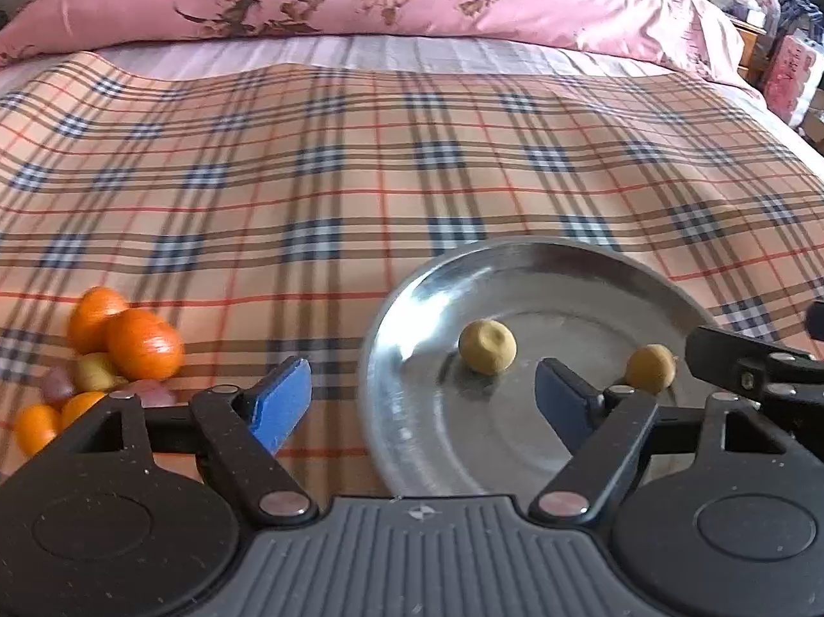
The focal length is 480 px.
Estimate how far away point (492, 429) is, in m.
0.224
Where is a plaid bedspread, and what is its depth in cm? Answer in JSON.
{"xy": [258, 208], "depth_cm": 34.4}
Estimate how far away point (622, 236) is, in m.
0.345
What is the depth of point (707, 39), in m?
0.875
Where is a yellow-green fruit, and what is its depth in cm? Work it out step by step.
Pixel: (486, 343)
Endpoints: (473, 370), (501, 323)
Apparent size = √((501 − 473)² + (370 − 323)²) = 55 px
Real size ≈ 2.8 cm
Depth = focal length × real size ÷ apparent size = 480 × 2.8 ÷ 55 = 24.4 cm
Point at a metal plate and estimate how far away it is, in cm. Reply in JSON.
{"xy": [447, 430], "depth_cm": 22.1}
